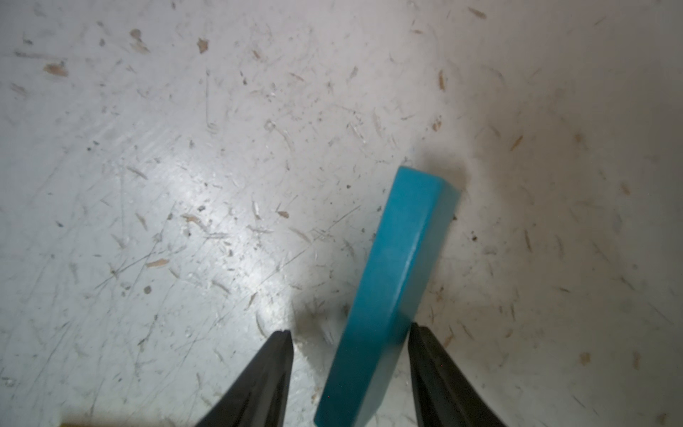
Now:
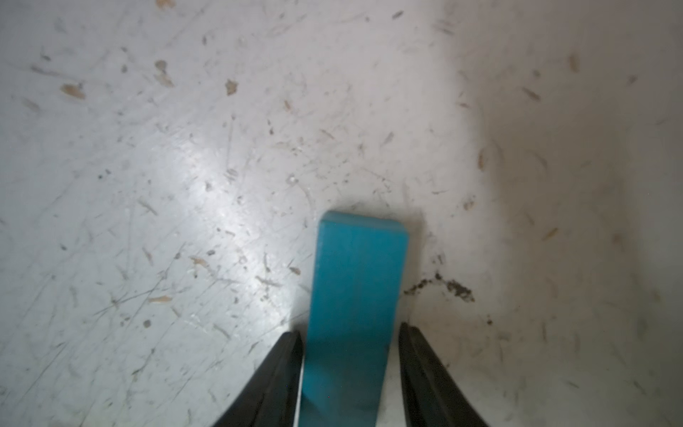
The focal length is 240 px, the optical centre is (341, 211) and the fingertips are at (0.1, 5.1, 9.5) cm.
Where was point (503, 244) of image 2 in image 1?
[475, 158]
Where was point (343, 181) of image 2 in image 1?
[317, 120]
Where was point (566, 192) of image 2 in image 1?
[524, 100]
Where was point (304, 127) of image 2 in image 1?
[274, 73]
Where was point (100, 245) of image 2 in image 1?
[95, 217]
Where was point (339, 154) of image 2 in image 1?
[310, 94]
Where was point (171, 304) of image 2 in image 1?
[168, 266]
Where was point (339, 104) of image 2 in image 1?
[303, 47]
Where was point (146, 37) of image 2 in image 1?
[120, 9]
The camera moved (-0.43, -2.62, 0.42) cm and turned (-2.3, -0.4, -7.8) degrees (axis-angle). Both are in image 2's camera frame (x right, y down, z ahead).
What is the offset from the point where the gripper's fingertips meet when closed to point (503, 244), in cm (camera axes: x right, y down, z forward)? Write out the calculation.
In image 1: (475, 158)
Lens distortion: small
Corrected for the turn = (475, 158) rotated by (2.3, 0.4, 7.8) degrees = (485, 167)
Disparity in y = 167 − 244 = -77 px
Pixels from centre = 167 − 211 = -44 px
Depth = (focal length × move down − pixels from centre × move ahead) / disparity = (240 × (-2.62) − (-44) × 0.42) / (-77) = (-628.8 − (-18.48)) / (-77) = -610.32 / (-77) = 7.9 cm
Right of the camera = (x − centre x) × depth / focal length = (503 − 341) × 7.9 / 240 = 5.3 cm
Down from the camera = (y − centre y) × depth / focal length = (244 − 211) × 7.9 / 240 = 1.1 cm
Offset = (right, down, depth) − fingertips = (5.3, 1.1, 7.9) − (0.1, 5.1, 9.5) = (5.2, -4.0, -1.6) cm
Is that point where the fingertips would close? no
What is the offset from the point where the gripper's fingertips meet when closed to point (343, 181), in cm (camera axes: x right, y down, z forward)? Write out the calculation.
In image 1: (317, 120)
Lens distortion: small
Corrected for the turn = (317, 120) rotated by (2.3, 0.4, 7.8) degrees = (332, 107)
Disparity in y = 107 − 181 = -74 px
Pixels from centre = 107 − 211 = -104 px
Depth = (focal length × move down − pixels from centre × move ahead) / disparity = (240 × (-2.62) − (-104) × 0.42) / (-74) = (-628.8 − (-43.68)) / (-74) = -585.12 / (-74) = 7.9 cm
Right of the camera = (x − centre x) × depth / focal length = (343 − 341) × 7.9 / 240 = 0.1 cm
Down from the camera = (y − centre y) × depth / focal length = (181 − 211) × 7.9 / 240 = -1.0 cm
Offset = (right, down, depth) − fingertips = (0.1, -1.0, 7.9) − (0.1, 5.1, 9.5) = (0.0, -6.1, -1.6) cm
Is that point where the fingertips would close? no
